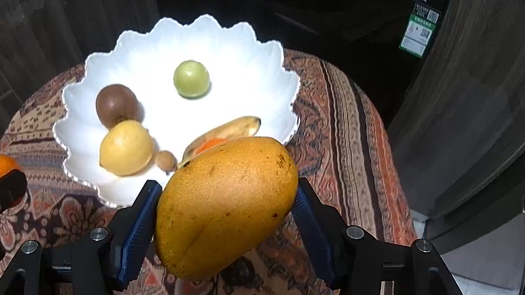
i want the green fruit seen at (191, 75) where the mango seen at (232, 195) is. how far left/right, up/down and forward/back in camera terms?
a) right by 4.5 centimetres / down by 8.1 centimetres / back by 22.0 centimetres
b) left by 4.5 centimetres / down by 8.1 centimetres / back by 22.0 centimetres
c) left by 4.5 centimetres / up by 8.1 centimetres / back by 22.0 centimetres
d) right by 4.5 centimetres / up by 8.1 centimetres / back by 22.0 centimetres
a)
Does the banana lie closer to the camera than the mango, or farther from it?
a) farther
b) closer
a)
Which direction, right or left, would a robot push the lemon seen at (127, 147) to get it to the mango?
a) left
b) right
b)
